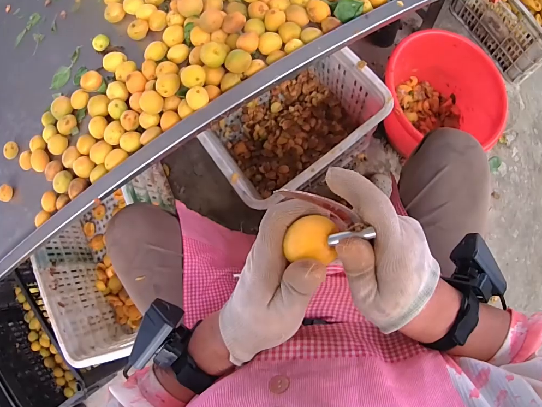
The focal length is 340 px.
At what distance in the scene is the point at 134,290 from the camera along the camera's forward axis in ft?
1.540

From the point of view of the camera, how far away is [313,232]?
0.751 feet

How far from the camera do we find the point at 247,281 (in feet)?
0.795

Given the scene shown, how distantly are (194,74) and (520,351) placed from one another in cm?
54.1

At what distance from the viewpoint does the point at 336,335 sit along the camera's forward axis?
279mm

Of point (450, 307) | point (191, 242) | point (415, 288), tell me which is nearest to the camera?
point (415, 288)

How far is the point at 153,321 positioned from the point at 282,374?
0.119m

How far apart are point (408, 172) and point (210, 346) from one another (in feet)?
1.320

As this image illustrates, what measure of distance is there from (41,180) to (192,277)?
39.2 centimetres

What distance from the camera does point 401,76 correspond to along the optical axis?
81.1 centimetres

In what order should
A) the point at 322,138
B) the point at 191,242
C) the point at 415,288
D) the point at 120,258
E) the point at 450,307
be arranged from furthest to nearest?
the point at 322,138 → the point at 191,242 → the point at 120,258 → the point at 450,307 → the point at 415,288

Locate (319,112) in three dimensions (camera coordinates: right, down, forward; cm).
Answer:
(13.0, -23.9, 85.7)

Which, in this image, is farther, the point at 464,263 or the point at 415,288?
the point at 464,263

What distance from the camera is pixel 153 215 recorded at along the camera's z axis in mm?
525

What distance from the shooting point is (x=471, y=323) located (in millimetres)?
240

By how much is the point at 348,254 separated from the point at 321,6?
443mm

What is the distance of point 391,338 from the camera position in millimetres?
283

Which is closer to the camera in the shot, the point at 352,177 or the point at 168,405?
the point at 352,177

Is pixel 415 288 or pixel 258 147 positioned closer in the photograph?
pixel 415 288

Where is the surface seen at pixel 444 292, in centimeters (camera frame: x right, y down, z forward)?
(14.9, 7.6, 25.4)

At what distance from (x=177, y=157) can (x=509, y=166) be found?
1.018 metres

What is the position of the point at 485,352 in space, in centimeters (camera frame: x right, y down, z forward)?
(20.2, 13.9, 24.5)

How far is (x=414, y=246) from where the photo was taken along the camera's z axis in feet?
0.708
